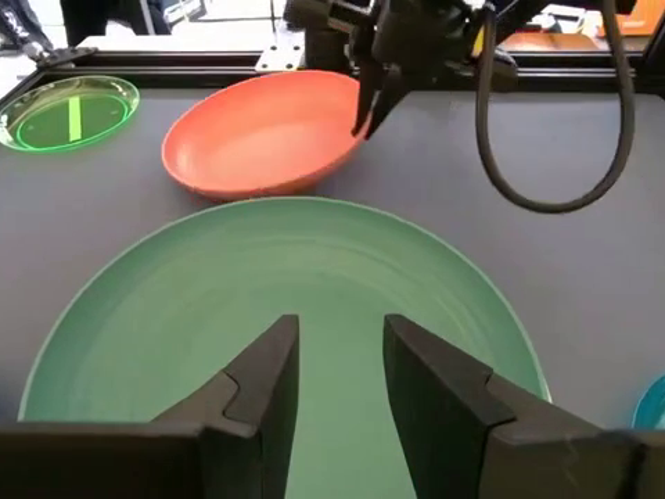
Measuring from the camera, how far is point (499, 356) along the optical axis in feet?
0.822

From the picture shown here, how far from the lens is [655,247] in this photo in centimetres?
34.9

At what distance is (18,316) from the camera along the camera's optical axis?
29.8 centimetres

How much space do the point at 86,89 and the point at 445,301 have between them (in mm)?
491

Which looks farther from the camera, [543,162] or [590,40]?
[590,40]

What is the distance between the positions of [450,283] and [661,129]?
33.1 centimetres

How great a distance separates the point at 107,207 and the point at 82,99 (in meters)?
0.218

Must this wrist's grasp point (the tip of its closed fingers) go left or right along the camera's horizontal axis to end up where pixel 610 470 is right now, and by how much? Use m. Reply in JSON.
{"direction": "right", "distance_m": 0.023}

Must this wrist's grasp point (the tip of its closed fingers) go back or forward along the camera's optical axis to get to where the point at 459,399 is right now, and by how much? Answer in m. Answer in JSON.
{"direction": "back", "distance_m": 0.042}

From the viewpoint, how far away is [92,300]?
25.2 centimetres

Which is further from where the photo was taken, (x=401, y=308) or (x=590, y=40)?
(x=590, y=40)

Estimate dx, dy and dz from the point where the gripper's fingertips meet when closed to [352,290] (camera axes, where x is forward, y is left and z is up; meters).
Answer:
(0.195, -0.011, -0.007)

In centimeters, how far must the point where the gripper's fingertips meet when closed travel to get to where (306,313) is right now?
18.7

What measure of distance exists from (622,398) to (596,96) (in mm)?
370

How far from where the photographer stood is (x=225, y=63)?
561mm

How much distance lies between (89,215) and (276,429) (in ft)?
1.216

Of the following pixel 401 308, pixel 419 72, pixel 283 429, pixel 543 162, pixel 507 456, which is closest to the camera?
pixel 507 456

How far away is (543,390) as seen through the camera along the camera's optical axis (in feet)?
0.717

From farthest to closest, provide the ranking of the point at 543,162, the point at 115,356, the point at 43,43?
the point at 43,43, the point at 543,162, the point at 115,356

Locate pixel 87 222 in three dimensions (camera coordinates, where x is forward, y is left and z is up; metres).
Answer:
(0.367, 0.209, 0.023)

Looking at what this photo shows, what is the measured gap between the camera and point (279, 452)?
0.072 metres

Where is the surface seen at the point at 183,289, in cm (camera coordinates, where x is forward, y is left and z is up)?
(28.8, 9.8, -2.6)

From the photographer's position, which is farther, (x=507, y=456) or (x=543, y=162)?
(x=543, y=162)

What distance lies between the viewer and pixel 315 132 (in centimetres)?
44.3

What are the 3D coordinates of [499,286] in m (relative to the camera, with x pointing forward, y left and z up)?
(0.321, -0.115, -0.026)

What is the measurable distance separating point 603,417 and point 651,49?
0.430 m

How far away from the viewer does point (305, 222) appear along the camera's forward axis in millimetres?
323
